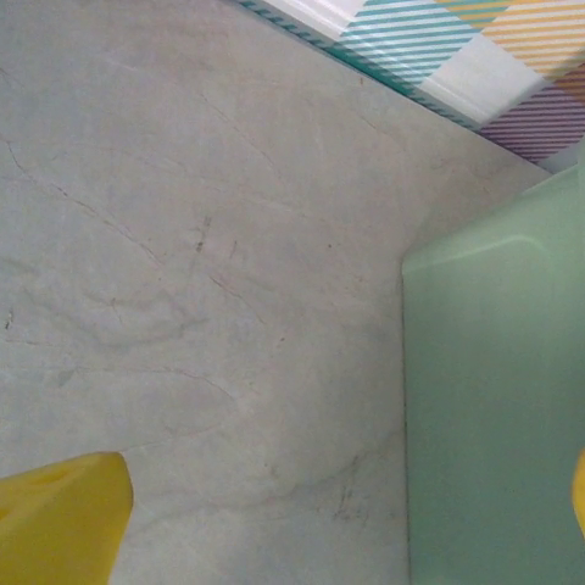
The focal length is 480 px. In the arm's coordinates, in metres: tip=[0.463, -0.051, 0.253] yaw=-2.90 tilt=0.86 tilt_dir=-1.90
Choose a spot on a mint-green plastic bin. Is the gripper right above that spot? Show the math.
Mint-green plastic bin: at (581, 305)
Going straight down, the gripper lands at: (145, 432)
Error right in the image ~ 0.168 m
Error up in the image ~ 0.062 m
Image right, in the arm's axes = (cos(yaw), sin(yaw)) = (cos(-2.90), sin(-2.90)) = (-0.971, -0.239)
Image up, in the arm's axes = (-sin(yaw), cos(yaw)) = (0.239, -0.971)
Move = error right * image right + error up * image up = 0.168 * (-0.971, -0.239) + 0.062 * (0.239, -0.971) = (-0.148, -0.100) m
New position = tip + move = (0.463, -0.051) + (-0.148, -0.100) = (0.315, -0.151) m
Length of the move = sqrt((-0.148)**2 + (-0.100)**2) = 0.179 m
Lined up (within 0.02 m)? 0.179 >= 0.02, so no
